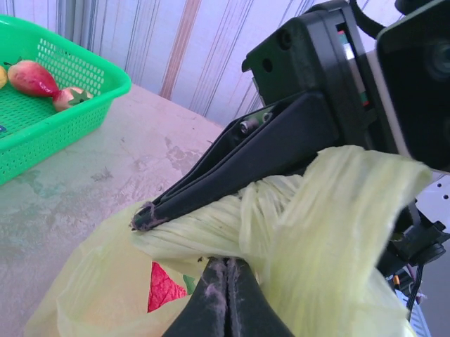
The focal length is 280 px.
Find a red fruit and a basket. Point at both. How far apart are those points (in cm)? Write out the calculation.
Red fruit: at (71, 96), depth ≈ 43.8 cm
Basket: at (38, 131), depth ≈ 29.5 cm
Difference across the image ≈ 8.7 cm
Depth difference = 43.8 - 29.5 = 14.3 cm
Straight-line distance = √(difference across the image² + depth difference²) = √(8.7² + 14.3²) = 16.7 cm
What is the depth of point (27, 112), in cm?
44.3
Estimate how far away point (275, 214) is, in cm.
8.9
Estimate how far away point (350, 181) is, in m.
0.087
